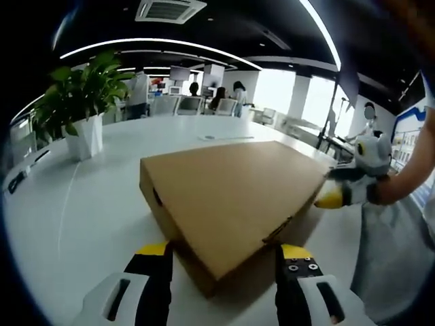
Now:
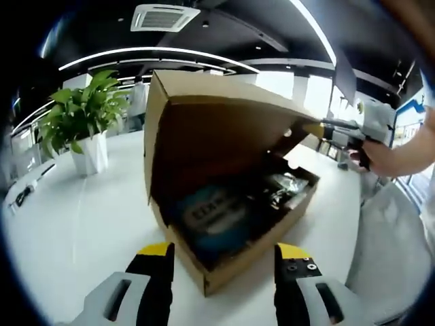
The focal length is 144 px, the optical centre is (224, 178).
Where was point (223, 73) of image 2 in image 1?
[225, 68]
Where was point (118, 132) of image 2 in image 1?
[115, 120]
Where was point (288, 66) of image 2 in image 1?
[291, 65]
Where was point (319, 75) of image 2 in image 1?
[321, 76]
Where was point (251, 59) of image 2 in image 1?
[253, 56]
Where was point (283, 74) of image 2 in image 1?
[285, 73]
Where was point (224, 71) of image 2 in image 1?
[226, 66]
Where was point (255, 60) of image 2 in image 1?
[258, 57]
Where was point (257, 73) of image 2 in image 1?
[259, 70]
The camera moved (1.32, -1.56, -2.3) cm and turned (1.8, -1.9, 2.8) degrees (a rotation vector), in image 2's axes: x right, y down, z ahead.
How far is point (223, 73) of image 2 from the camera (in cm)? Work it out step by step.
In image 1: (225, 68)
Lens distortion: too large to triangulate
Depth by eye ≈ 497.6 cm
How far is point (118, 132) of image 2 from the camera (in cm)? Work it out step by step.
In image 1: (115, 120)
Lens distortion: too large to triangulate
Depth by eye ≈ 234.6 cm
